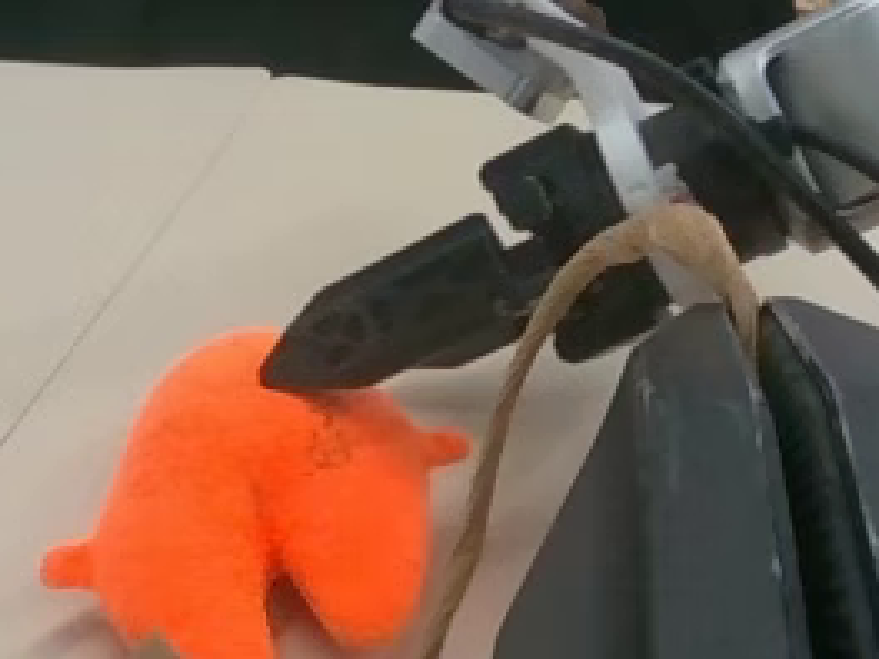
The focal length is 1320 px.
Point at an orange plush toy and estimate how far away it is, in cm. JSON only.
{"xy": [248, 487], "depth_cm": 35.4}
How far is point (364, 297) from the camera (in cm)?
36.0
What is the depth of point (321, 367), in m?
0.365
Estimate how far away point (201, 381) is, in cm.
37.3
